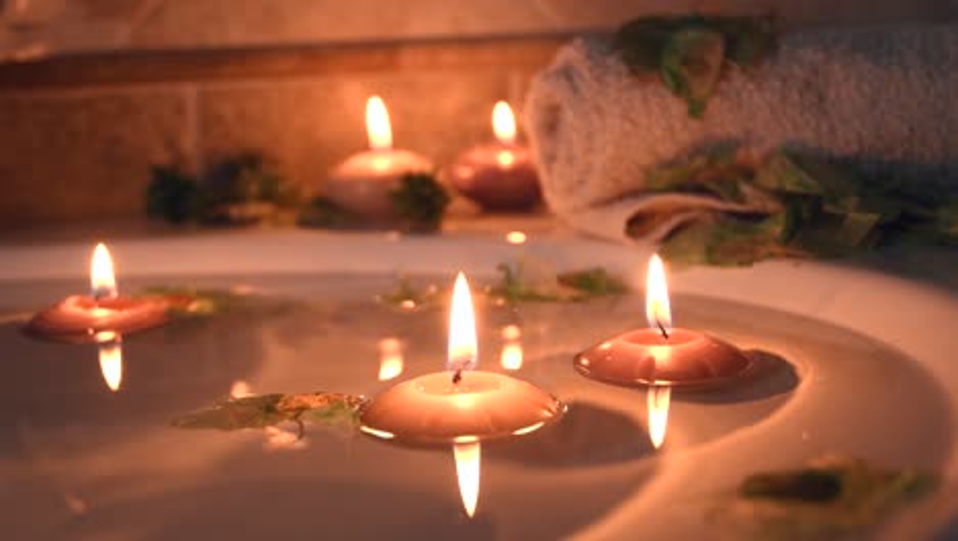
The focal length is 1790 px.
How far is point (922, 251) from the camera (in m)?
0.507
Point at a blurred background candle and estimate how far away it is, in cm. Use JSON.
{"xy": [99, 310], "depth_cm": 49.7}
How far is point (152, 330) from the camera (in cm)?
50.6
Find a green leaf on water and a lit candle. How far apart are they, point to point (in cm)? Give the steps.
Green leaf on water: at (277, 410), depth ≈ 42.5 cm
Lit candle: at (459, 402), depth ≈ 39.9 cm
Difference across the image ≈ 4.4 cm
Depth difference = 42.5 - 39.9 = 2.6 cm
Distance = √(difference across the image² + depth difference²) = √(4.4² + 2.6²) = 5.1 cm
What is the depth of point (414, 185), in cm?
60.0
